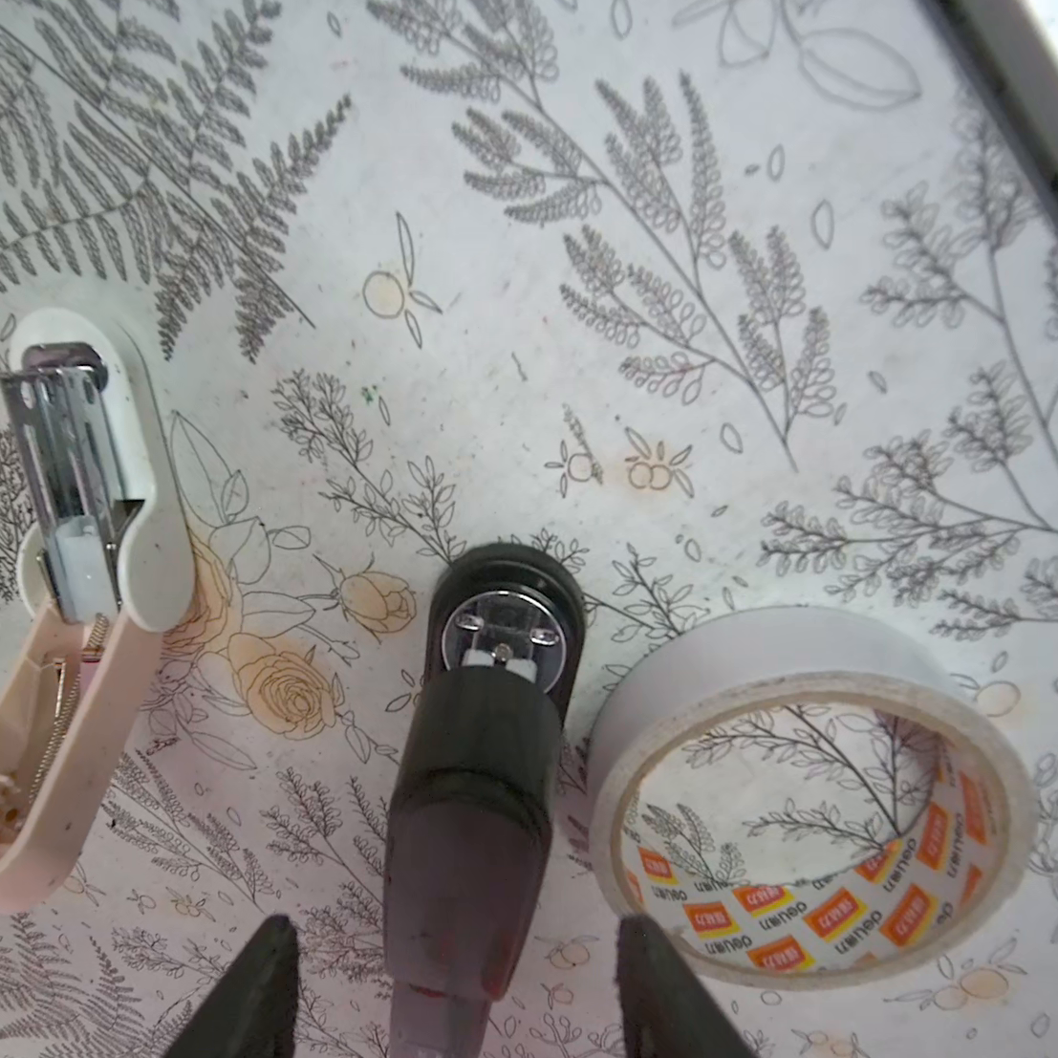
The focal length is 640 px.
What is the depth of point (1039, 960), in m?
0.177
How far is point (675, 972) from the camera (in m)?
0.077
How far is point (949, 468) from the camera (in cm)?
12.8
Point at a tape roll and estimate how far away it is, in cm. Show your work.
Location: (817, 806)
Edge pixels: (803, 607), (821, 987)
Span in the image = √((821 - 803)² + (987 - 607)²) = 380 px
Actual span ≈ 9.2 cm
Depth = focal length · actual span / span in the image = 640 · 9.2 / 380 = 15.5 cm
